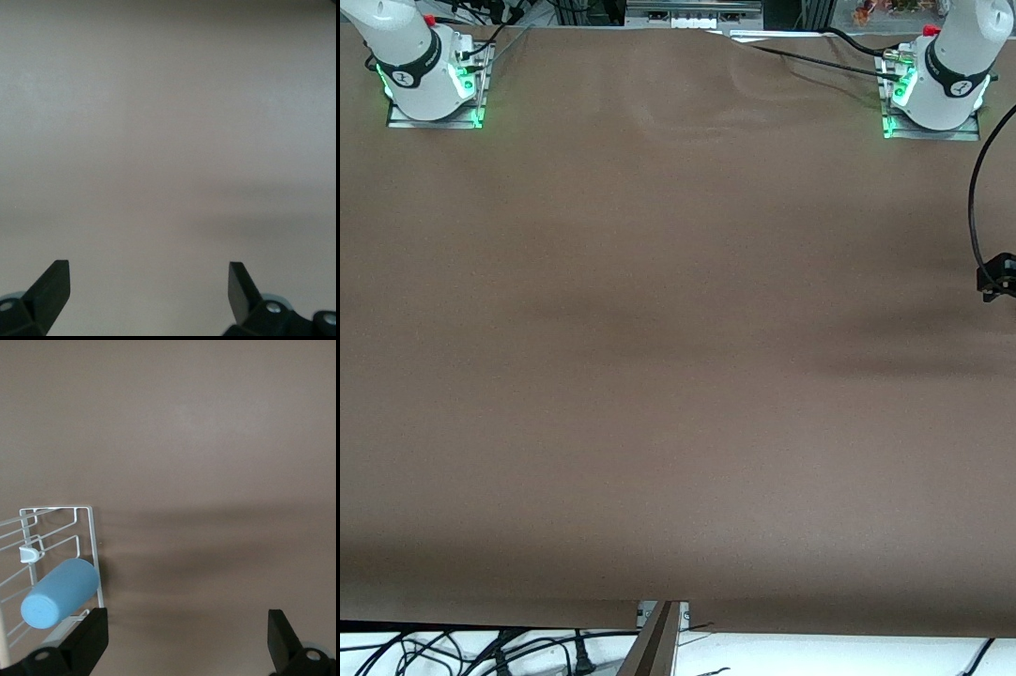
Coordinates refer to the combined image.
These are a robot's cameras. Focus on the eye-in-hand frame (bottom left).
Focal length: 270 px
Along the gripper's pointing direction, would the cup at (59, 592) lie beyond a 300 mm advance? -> no
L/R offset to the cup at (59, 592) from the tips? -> Roughly 20.9 cm left for the cup at (59, 592).
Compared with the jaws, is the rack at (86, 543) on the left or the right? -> For the rack at (86, 543), it's left.
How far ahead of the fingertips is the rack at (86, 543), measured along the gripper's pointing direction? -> About 34.6 cm, forward only.
